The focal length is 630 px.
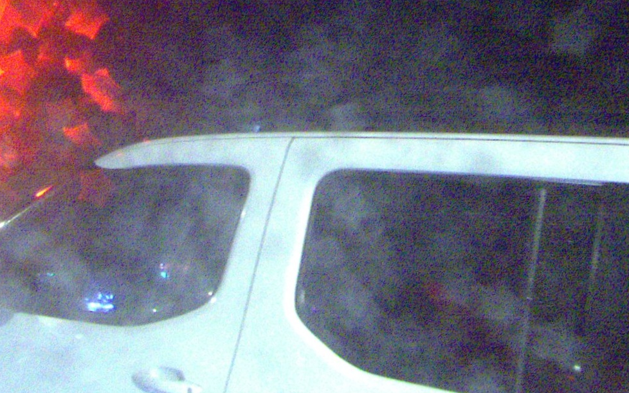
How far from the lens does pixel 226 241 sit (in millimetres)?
2084

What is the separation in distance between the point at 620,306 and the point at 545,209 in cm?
27

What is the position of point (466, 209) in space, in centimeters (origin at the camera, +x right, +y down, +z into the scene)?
(37, 3, 162)

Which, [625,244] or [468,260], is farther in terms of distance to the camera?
[468,260]

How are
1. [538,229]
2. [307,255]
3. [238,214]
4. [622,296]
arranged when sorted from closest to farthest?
[622,296], [538,229], [307,255], [238,214]

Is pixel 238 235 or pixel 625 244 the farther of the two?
pixel 238 235

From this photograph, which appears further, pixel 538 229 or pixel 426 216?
pixel 426 216

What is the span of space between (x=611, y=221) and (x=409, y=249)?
450 mm

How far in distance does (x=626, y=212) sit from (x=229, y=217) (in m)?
1.03

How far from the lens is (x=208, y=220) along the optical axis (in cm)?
198

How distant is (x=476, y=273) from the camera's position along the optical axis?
149 centimetres

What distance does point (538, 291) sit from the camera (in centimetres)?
146

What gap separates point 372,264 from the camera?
1637 millimetres

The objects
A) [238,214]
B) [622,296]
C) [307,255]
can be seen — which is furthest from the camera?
[238,214]

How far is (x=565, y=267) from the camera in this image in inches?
57.8

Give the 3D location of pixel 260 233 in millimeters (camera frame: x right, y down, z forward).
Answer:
(-156, 100, 1776)

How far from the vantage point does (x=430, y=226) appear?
1.63m

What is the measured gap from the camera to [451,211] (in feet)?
5.32

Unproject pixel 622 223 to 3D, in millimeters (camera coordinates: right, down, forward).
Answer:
(662, 58, 1443)

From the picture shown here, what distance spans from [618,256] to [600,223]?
0.08m

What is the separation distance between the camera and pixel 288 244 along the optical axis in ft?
5.69

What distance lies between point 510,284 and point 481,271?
0.23 feet

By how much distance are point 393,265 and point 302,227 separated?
0.89 ft
